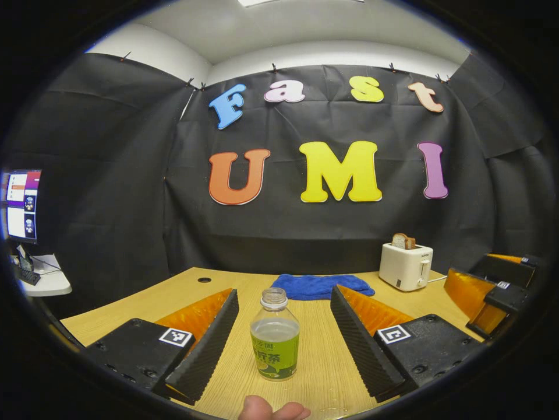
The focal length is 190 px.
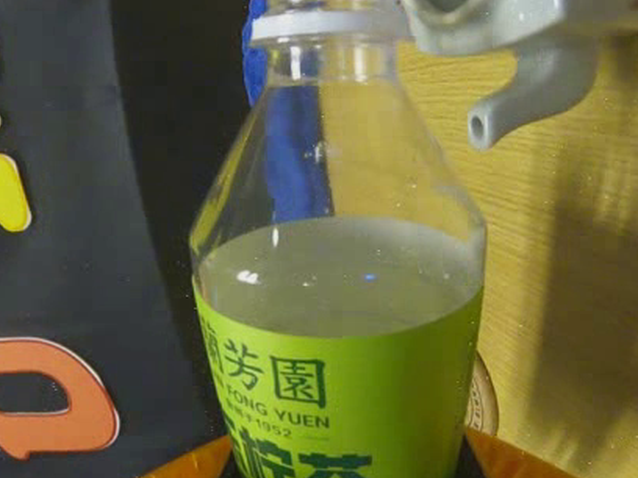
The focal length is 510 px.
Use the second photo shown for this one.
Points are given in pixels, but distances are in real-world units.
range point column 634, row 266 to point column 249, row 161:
11.8 centimetres
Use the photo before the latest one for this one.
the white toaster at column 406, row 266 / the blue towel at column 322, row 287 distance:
25.8 centimetres
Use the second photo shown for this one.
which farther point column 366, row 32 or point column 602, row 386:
point column 602, row 386
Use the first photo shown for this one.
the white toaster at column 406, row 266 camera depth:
40.2 centimetres
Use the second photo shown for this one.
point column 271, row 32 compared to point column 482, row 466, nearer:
point column 271, row 32
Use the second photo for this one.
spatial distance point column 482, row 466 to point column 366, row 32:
12.2 centimetres
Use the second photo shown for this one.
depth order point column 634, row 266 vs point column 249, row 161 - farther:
point column 634, row 266
